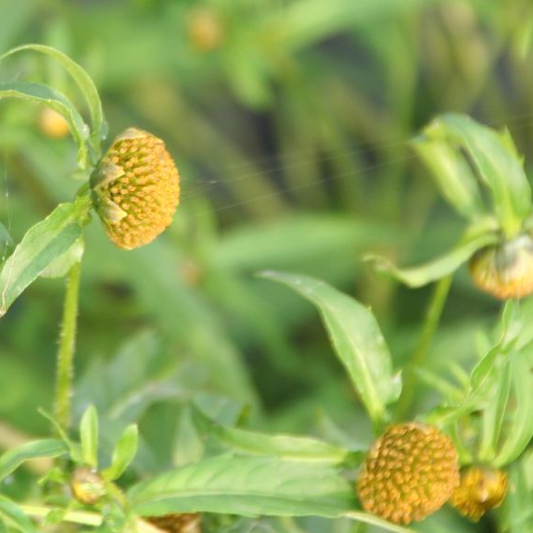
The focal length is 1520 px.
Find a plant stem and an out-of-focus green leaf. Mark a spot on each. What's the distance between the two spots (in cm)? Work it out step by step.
Plant stem: pixel (68, 348), depth ~ 21.7 cm
Out-of-focus green leaf: pixel (246, 488), depth ~ 20.6 cm
Gap in the image plane ~ 3.1 cm
Depth gap = 21.7 - 20.6 = 1.1 cm
Straight-line distance = sqrt(gap in the image plane**2 + depth gap**2) = sqrt(3.1**2 + 1.1**2) = 3.3 cm
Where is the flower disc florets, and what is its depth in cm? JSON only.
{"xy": [135, 188], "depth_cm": 20.2}
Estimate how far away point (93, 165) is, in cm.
20.9
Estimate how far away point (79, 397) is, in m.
0.272
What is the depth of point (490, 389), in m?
0.210
